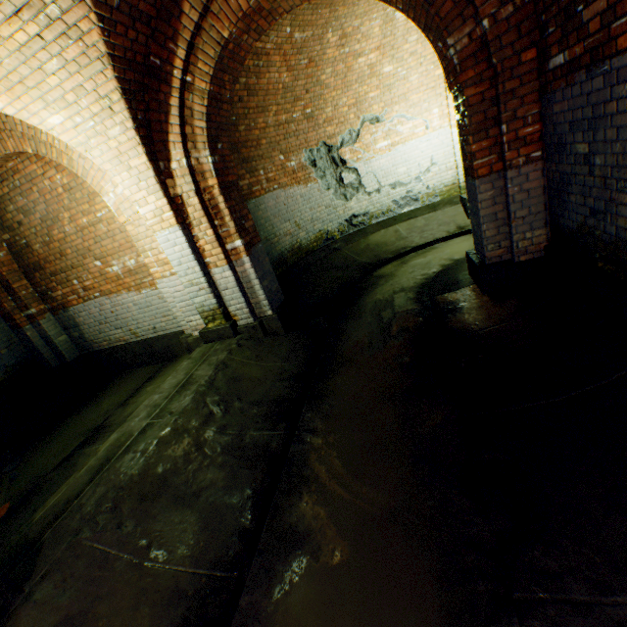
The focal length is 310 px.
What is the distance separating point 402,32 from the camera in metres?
6.46

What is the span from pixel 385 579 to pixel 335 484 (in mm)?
777

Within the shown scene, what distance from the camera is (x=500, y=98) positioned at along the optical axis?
3.24 m

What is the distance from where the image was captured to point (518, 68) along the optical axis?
3.10m

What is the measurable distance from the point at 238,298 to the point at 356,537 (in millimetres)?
3645

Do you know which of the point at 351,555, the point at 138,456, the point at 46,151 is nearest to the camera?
the point at 351,555

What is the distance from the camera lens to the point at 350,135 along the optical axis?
7.75 metres

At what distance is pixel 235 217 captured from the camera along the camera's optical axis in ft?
15.3

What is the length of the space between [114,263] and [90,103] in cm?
283

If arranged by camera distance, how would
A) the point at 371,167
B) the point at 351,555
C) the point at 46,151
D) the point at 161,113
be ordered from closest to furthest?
the point at 351,555 < the point at 161,113 < the point at 46,151 < the point at 371,167

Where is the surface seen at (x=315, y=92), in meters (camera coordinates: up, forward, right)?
(4.84, 6.87, 0.05)

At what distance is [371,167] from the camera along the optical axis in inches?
320

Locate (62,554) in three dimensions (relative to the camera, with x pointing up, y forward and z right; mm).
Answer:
(-1783, 2324, -1863)

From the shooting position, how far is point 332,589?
1.98 meters

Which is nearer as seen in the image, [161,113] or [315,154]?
[161,113]

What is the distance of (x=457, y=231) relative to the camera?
7449 millimetres

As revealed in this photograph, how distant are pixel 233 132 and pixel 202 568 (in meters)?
6.36

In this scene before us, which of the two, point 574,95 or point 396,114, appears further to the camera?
point 396,114

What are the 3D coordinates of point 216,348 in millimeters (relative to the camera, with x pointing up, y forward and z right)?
(-549, 4949, -1539)

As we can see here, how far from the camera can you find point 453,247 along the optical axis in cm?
692

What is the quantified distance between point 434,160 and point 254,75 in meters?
4.86

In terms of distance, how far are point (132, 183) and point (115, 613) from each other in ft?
14.8

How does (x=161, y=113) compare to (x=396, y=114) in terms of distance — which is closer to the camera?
(x=161, y=113)
